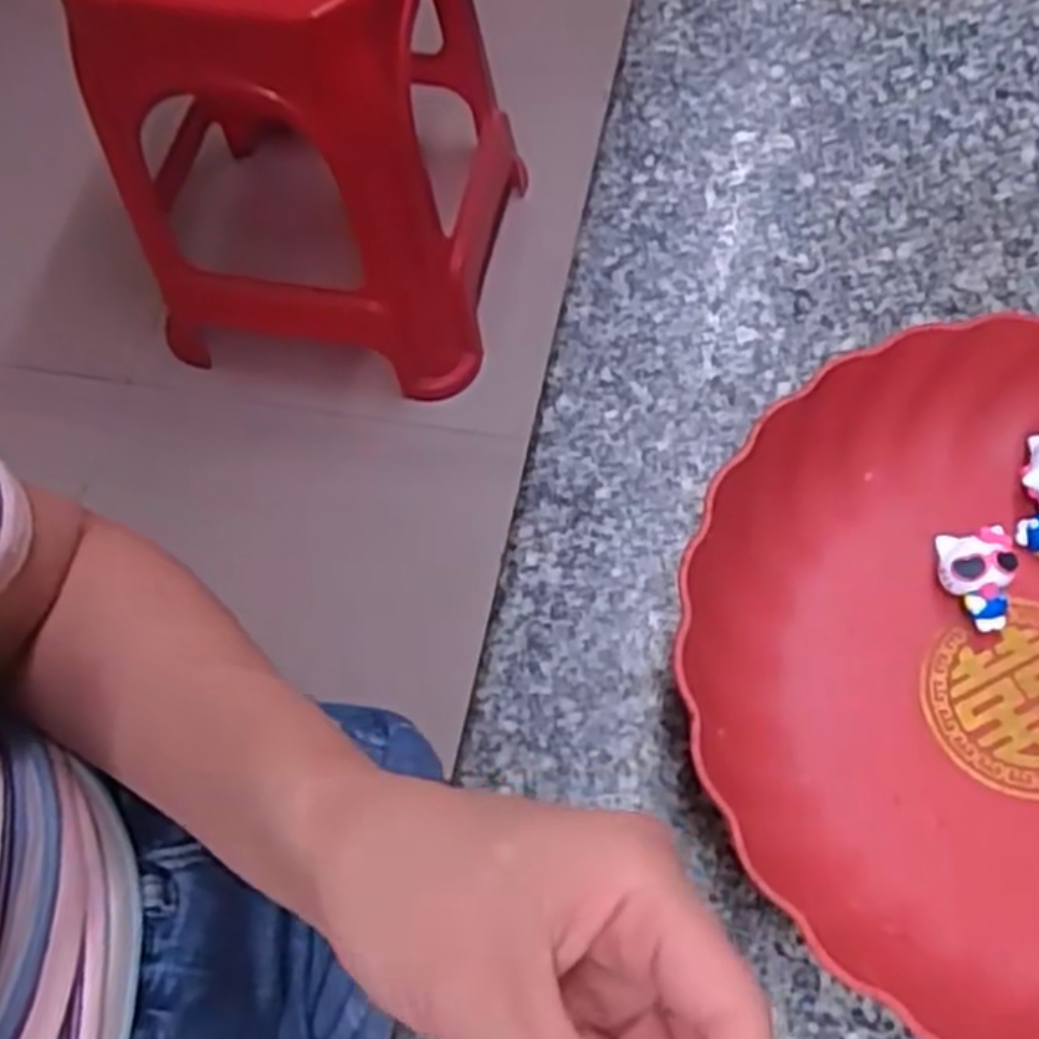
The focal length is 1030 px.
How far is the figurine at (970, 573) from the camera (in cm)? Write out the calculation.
Edge pixels: (985, 527), (985, 633)
Real size ≈ 3.8 cm
Size in the image = 633 - 527 = 106 px
Depth = focal length · real size / size in the image = 1030 · 3.8 / 106 = 36.9 cm
